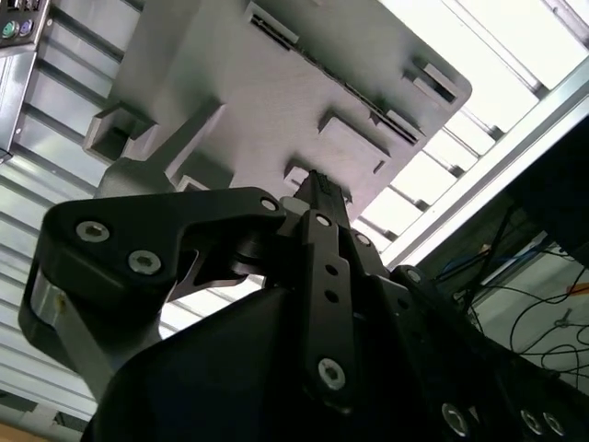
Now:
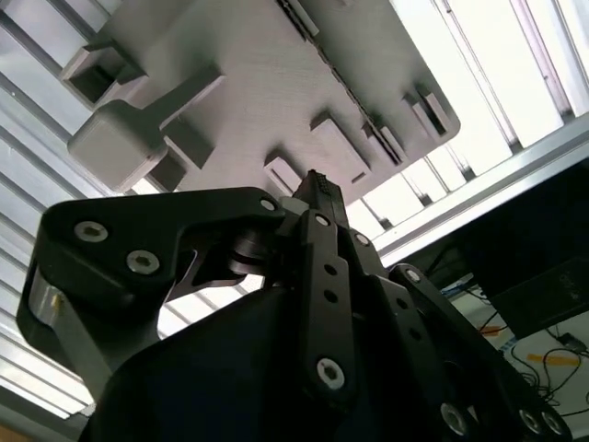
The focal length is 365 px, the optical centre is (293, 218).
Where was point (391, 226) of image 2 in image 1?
[428, 206]
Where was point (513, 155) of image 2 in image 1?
[541, 100]
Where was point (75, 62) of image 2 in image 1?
[93, 130]
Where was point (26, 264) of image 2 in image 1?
hidden
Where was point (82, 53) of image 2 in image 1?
[96, 121]
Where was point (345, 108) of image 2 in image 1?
[347, 102]
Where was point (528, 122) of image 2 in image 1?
[548, 61]
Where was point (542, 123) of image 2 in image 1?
[564, 57]
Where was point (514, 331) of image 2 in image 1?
out of view
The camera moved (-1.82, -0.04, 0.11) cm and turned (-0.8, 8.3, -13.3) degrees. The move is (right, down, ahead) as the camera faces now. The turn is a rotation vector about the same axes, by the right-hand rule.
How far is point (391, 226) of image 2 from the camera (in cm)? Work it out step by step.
Same point in image 1: (428, 206)
Lens distortion: small
Corrected for the turn = (428, 206) rotated by (0.8, -8.3, 13.3) degrees = (371, 226)
Disparity in x = 371 − 391 = -20 px
Pixels from centre = 371 − 293 = 78 px
Depth = (focal length × move right − pixels from centre × move ahead) ÷ disparity = (365 × (-1.82) − 78 × 0.11) ÷ (-20) = (-664.3 − 8.58) ÷ (-20) = -672.88 ÷ (-20) = 33.6 cm
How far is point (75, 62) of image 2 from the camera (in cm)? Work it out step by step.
Same point in image 1: (93, 130)
Lens distortion: small
Corrected for the turn = (93, 130) rotated by (0.8, -8.3, 13.3) degrees = (47, 62)
Disparity in x = 47 − 75 = -28 px
Pixels from centre = 47 − 293 = -246 px
Depth = (focal length × move right − pixels from centre × move ahead) ÷ disparity = (365 × (-1.82) − (-246) × 0.11) ÷ (-28) = (-664.3 − (-27.06)) ÷ (-28) = -637.24 ÷ (-28) = 22.8 cm
